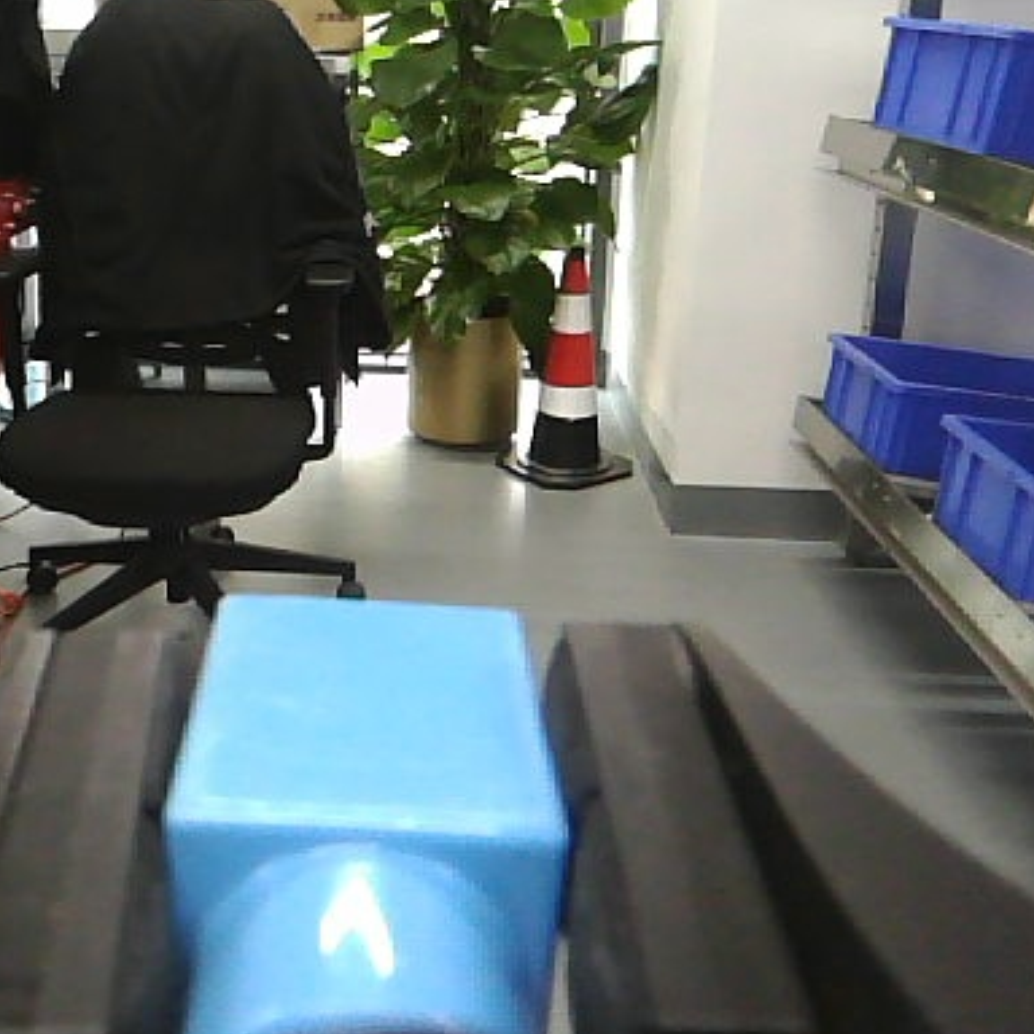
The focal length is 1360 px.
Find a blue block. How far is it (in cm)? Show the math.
Position in the image: (364, 784)
Endpoints: (165, 823), (566, 823)
Span in the image = 566 - 165 = 401 px
Physical span: about 2.5 cm
Depth = focal length * physical span / span in the image = 1360 * 2.5 / 401 = 8.5 cm
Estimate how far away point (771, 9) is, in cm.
249.9
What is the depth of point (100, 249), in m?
2.375
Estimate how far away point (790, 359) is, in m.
2.661
